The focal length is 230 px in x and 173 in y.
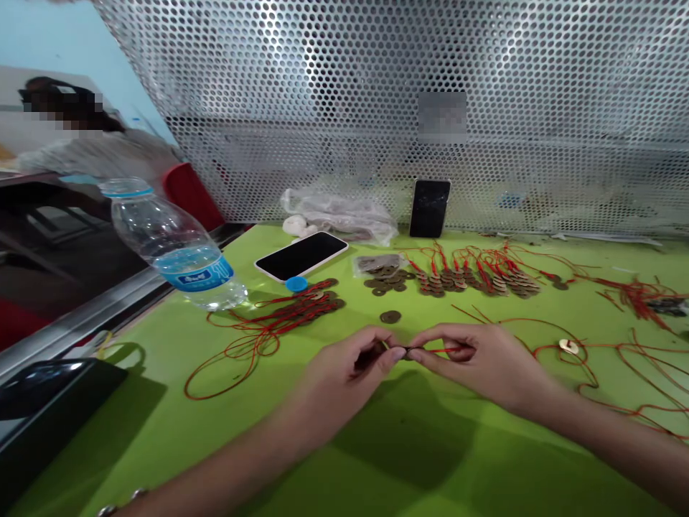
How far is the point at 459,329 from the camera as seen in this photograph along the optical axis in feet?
0.588

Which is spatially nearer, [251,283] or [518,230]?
[251,283]

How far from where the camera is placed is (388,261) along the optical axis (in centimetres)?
42.2

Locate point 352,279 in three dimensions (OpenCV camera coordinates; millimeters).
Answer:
(15, 47, 392)

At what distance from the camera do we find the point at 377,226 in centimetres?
48.5

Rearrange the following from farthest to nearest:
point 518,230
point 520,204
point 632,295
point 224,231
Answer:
point 224,231, point 518,230, point 520,204, point 632,295

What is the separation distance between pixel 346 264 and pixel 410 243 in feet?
0.555

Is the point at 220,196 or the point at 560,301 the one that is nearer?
the point at 560,301

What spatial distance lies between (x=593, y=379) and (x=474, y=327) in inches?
7.89

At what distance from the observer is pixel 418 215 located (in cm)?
47.7

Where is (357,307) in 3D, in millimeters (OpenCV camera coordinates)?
(21, 97, 340)

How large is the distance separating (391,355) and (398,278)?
0.213 m

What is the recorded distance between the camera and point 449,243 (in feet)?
1.576

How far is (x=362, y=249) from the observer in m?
0.473

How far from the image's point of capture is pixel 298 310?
0.340 meters

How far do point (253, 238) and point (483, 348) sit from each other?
0.511 meters

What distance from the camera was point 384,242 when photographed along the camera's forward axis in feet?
1.545

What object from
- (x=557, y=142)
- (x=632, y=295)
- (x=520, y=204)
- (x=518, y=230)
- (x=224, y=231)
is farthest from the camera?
(x=224, y=231)

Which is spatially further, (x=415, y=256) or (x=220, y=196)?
(x=220, y=196)

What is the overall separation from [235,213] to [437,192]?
494 millimetres

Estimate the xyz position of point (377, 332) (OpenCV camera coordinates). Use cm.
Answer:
(3.0, 8.8, 20.3)

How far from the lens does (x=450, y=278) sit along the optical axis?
37.0 cm

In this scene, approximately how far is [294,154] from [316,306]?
401 mm
